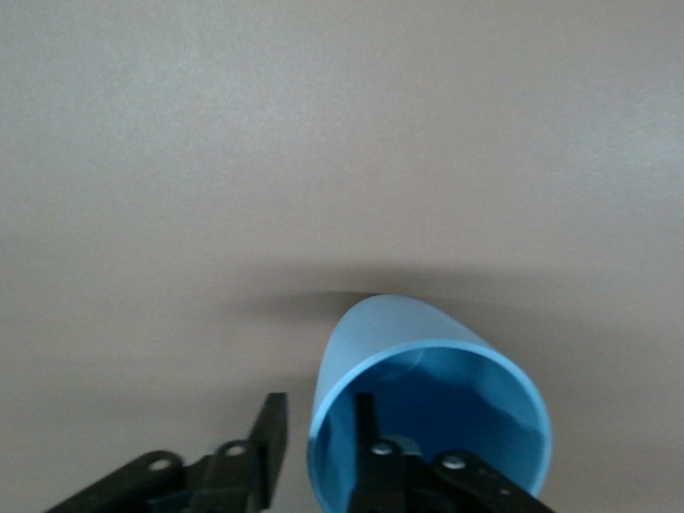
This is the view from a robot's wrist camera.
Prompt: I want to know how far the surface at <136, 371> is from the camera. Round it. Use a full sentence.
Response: The surface at <136, 371> is at a depth of 23cm.

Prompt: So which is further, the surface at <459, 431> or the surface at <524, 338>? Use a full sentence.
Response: Between the surface at <459, 431> and the surface at <524, 338>, the more distant from the lens is the surface at <524, 338>.

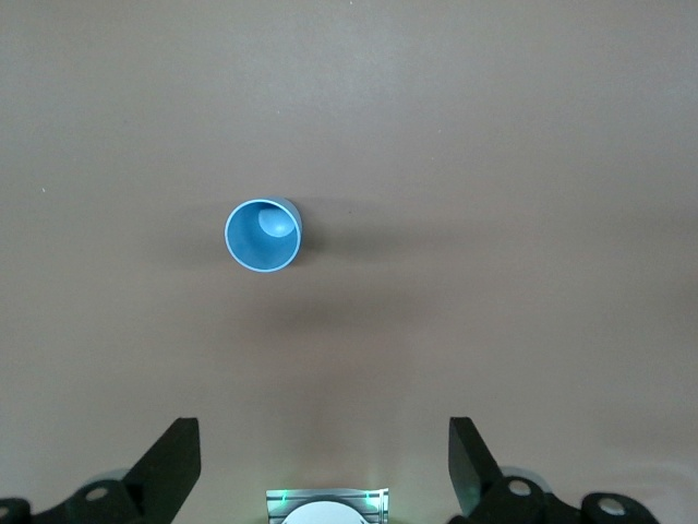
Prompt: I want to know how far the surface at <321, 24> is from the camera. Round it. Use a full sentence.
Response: The surface at <321, 24> is at a depth of 47cm.

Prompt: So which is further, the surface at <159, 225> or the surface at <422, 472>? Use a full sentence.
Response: Between the surface at <159, 225> and the surface at <422, 472>, the more distant from the lens is the surface at <422, 472>.

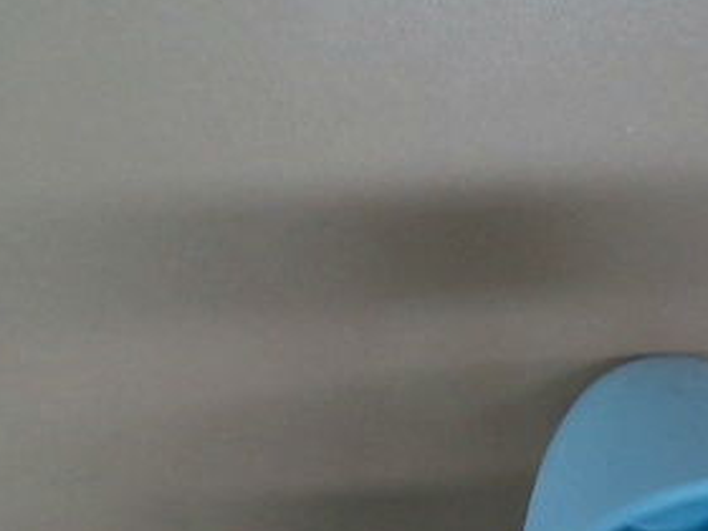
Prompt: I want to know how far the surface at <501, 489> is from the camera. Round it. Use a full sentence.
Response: The surface at <501, 489> is at a depth of 26cm.

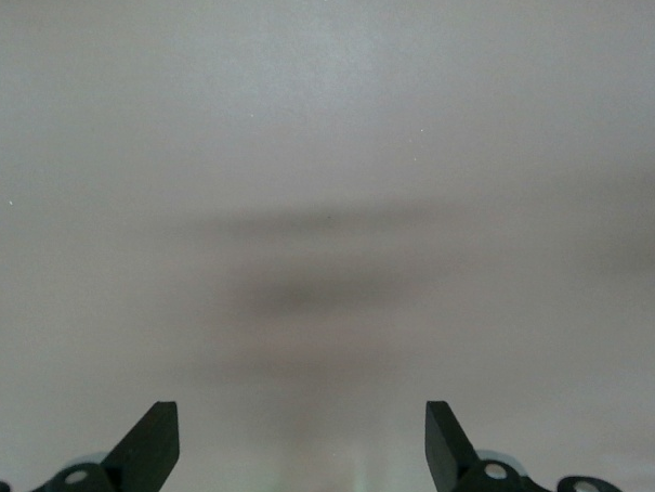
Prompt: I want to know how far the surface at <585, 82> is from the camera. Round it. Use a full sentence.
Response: The surface at <585, 82> is at a depth of 47cm.

